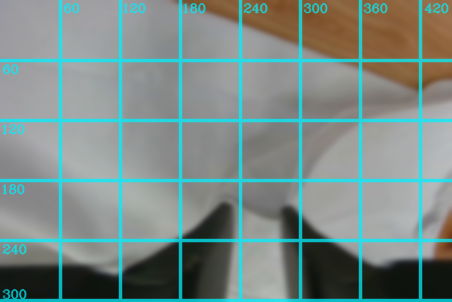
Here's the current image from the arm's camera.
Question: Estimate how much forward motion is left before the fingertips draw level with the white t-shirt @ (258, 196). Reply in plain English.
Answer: About 2.1 centimeters.

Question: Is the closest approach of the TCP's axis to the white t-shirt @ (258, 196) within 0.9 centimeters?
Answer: No.

